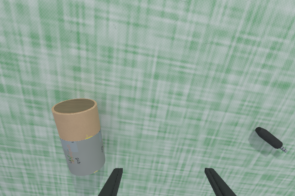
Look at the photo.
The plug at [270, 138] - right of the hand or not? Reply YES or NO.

YES

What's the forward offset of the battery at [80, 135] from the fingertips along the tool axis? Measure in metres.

about 0.012 metres

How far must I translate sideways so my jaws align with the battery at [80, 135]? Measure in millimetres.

64 millimetres to the left

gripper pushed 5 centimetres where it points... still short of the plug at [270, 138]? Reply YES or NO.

NO

